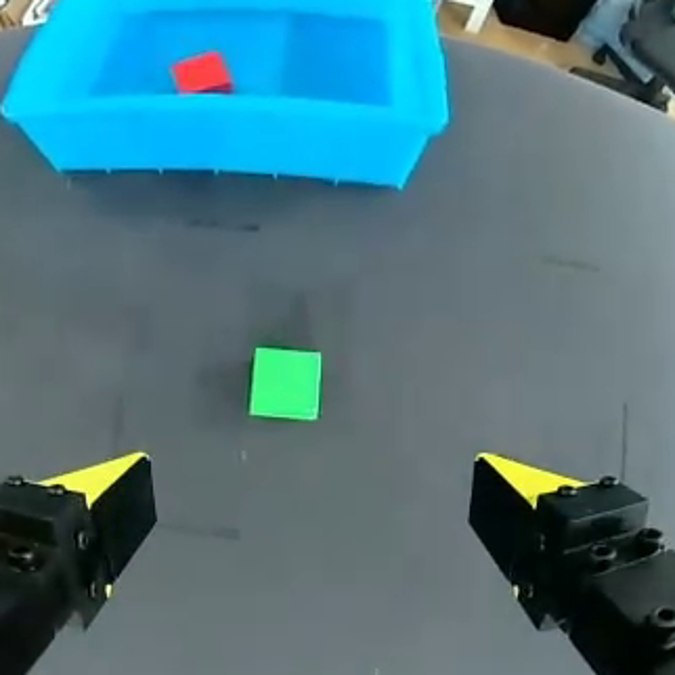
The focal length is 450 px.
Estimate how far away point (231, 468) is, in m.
0.201
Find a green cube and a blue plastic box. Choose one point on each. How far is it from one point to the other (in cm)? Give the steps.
Green cube: pixel (288, 386), depth ≈ 18.7 cm
Blue plastic box: pixel (221, 133), depth ≈ 20.0 cm
Offset across the image ≈ 12.4 cm
Depth offset = 20.0 − 18.7 = 1.3 cm
Total distance = √(offset across the image² + depth offset²) = √(12.4² + 1.3²) = 12.5 cm
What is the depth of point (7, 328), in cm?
20.4
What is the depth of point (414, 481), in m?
0.209
